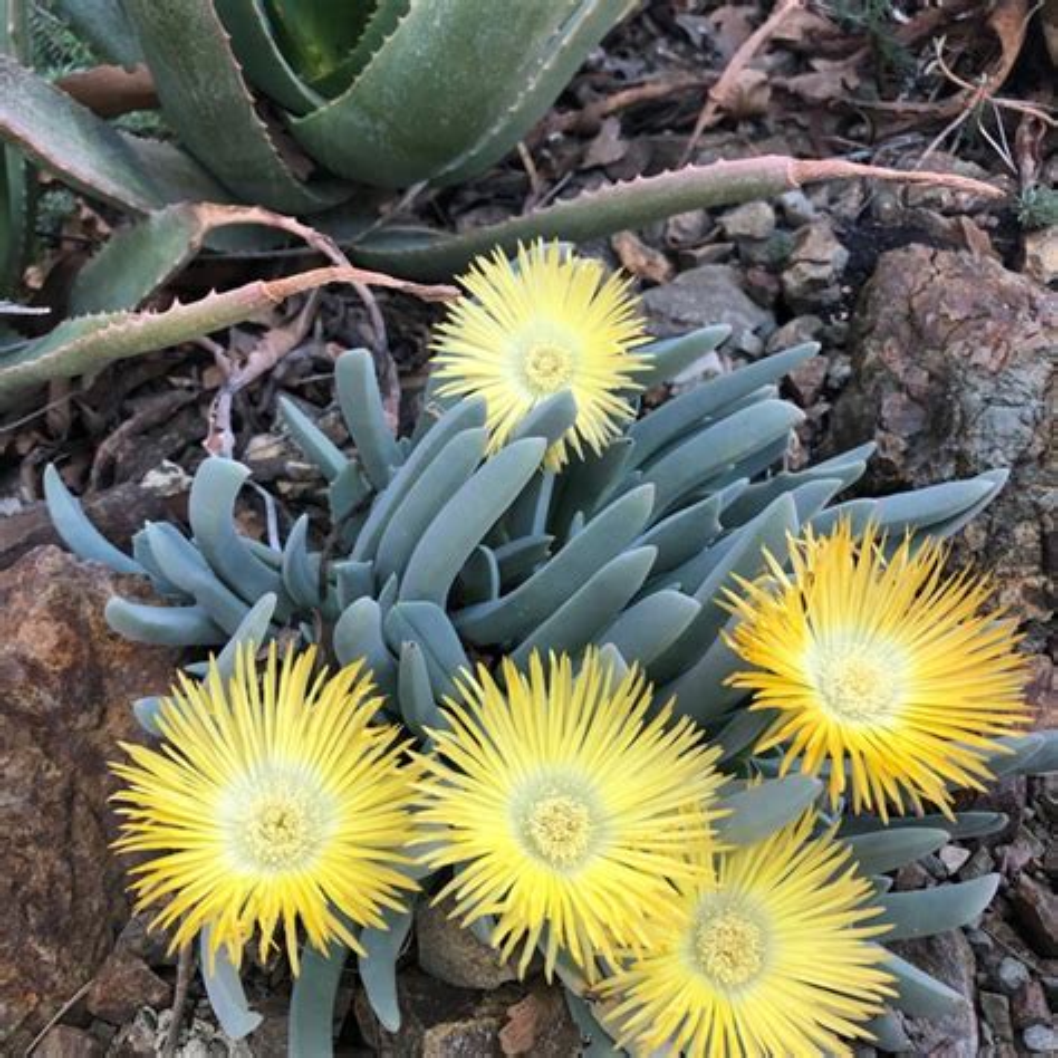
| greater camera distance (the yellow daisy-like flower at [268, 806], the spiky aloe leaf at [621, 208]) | The spiky aloe leaf. |
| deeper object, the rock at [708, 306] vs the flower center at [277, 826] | The rock. |
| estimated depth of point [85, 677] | 16.7 inches. |
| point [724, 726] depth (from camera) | 15.3 inches. |
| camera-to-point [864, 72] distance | 22.3 inches. |
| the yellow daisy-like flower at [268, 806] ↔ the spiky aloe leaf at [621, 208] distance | 7.1 inches. |
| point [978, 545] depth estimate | 18.0 inches. |
